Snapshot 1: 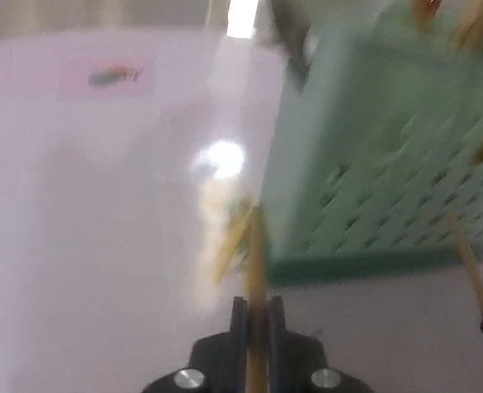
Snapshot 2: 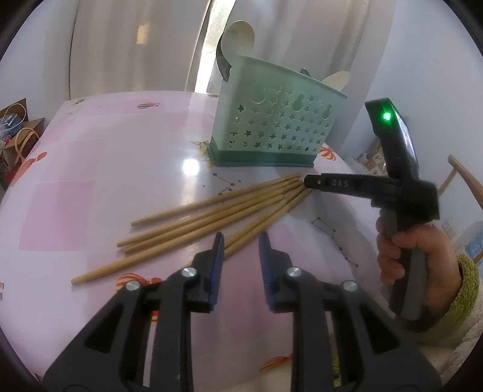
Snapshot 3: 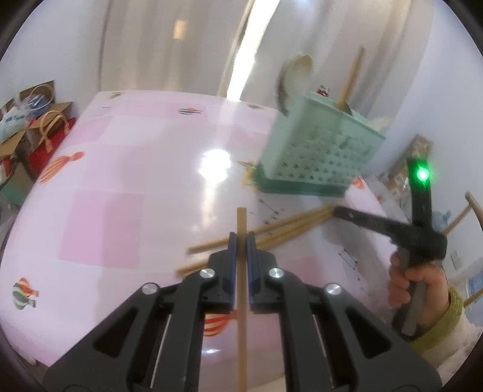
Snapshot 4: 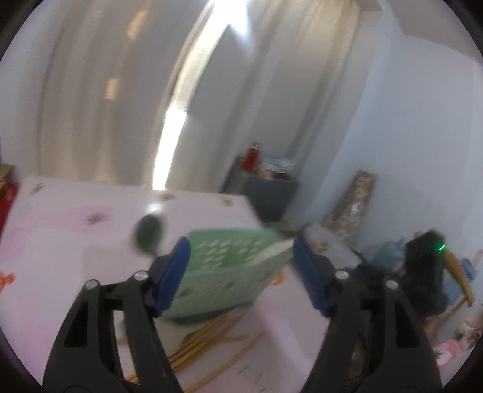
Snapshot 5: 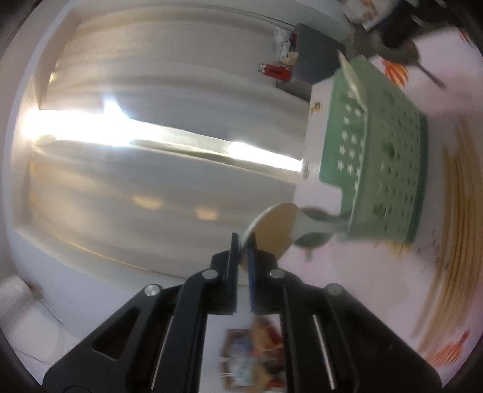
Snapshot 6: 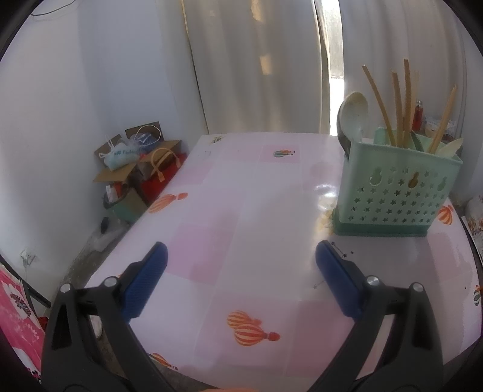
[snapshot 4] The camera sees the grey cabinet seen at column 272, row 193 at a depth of 132.0 cm.
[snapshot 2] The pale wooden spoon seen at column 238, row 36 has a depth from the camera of 16.0 cm.
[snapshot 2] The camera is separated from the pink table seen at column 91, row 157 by 18.4 cm.
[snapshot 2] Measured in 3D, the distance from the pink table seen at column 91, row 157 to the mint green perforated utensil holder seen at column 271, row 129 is 24.7 cm.
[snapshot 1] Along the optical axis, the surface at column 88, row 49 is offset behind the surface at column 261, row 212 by 16.1 cm.
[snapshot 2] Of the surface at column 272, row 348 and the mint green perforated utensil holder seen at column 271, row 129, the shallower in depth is the surface at column 272, row 348.
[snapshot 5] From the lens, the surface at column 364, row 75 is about 11.8 cm away.
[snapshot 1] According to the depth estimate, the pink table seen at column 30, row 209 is 20.6 cm from the camera.
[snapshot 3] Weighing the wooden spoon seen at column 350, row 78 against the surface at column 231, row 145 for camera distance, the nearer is the wooden spoon seen at column 350, row 78.
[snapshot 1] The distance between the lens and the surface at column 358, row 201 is 15.0 cm.
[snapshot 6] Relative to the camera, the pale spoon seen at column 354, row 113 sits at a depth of 17.1 cm.
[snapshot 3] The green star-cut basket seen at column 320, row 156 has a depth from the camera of 23.9 cm.
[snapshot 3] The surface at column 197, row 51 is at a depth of 80.5 cm.
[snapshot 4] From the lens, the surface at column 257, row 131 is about 129.9 cm away.
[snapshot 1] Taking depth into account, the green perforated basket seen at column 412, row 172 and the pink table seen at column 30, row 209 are 21.7 cm apart.
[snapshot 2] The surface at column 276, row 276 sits 7.6 cm from the camera.
